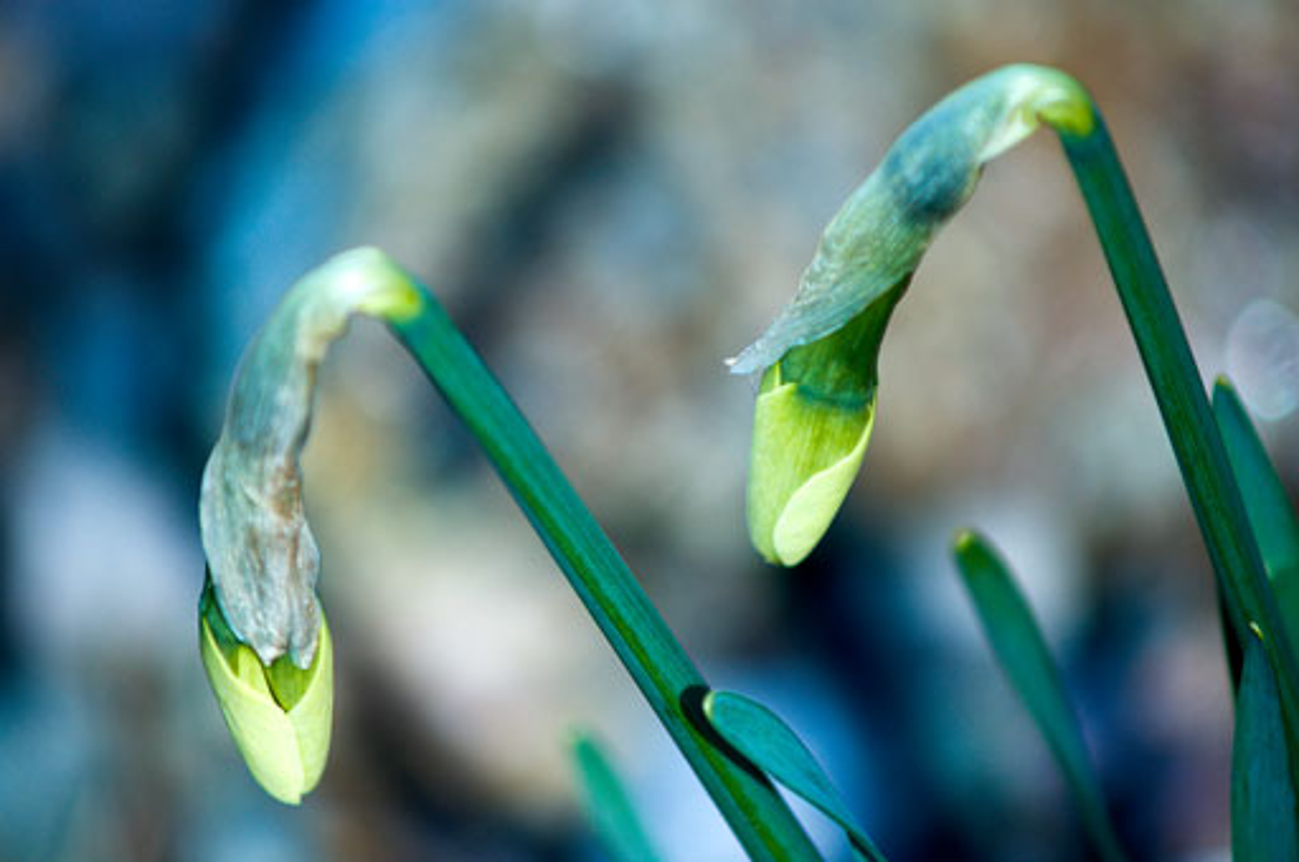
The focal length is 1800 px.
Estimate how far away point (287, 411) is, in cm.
16.7
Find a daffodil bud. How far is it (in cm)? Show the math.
Location: (277, 533)
Edge pixels: (252, 771), (318, 270)
Size in pixels = √((318 - 252)² + (771 - 270)²) = 505 px
True size ≈ 5.0 cm
Depth = focal length × true size / size in pixels = 1800 × 5.0 / 505 = 17.8 cm
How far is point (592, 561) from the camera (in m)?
0.18
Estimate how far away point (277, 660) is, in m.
0.19
